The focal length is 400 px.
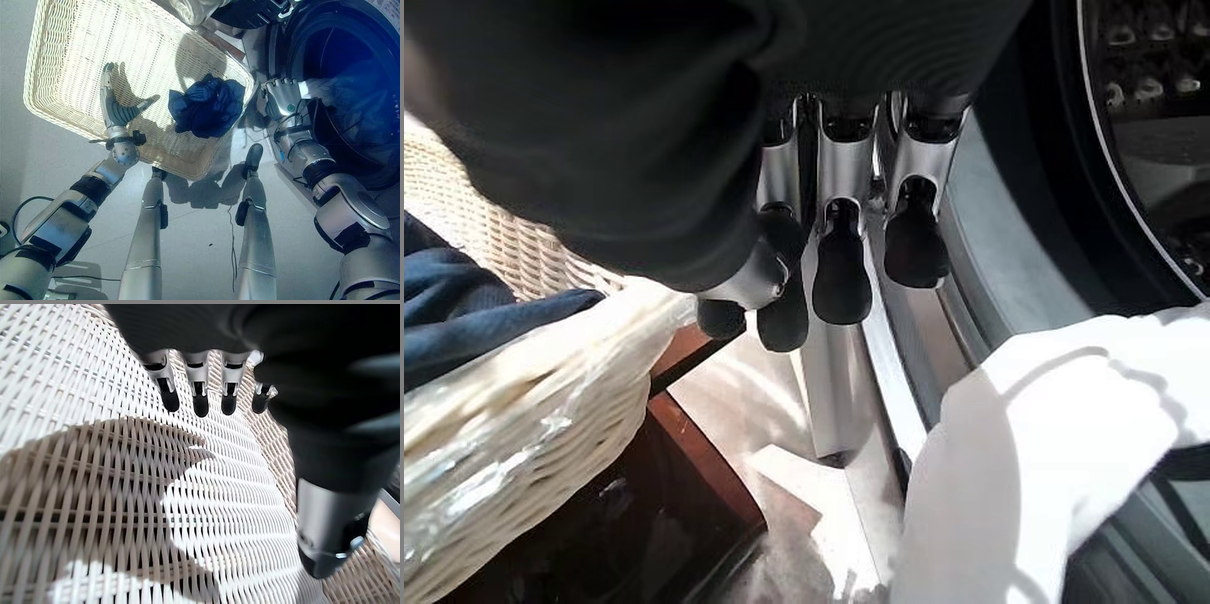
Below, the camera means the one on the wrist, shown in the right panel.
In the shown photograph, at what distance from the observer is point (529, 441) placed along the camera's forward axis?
0.414 feet

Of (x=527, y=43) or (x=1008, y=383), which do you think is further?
(x=1008, y=383)

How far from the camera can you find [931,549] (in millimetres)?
119

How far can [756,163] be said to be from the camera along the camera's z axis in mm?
69

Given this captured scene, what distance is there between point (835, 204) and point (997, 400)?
0.07 m

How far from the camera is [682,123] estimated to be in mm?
51

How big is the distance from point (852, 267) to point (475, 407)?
0.380ft

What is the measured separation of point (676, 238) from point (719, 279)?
0.02 m

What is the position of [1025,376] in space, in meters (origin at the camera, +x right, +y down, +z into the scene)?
(0.070, 0.016, 0.117)

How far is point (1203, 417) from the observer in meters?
0.11

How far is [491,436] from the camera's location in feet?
0.38

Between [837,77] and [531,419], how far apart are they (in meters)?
0.13

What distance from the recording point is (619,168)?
51mm

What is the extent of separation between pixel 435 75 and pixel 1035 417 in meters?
0.14

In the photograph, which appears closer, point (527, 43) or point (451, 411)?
point (527, 43)

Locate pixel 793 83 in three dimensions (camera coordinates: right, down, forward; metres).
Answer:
(0.001, -0.037, 0.062)

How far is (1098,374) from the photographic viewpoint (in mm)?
117

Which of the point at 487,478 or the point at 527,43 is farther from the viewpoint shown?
the point at 487,478

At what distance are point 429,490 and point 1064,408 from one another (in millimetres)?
182

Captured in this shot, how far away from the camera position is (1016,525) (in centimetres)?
10.6

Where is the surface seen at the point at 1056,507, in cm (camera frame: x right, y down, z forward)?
(7.1, 4.9, 10.6)
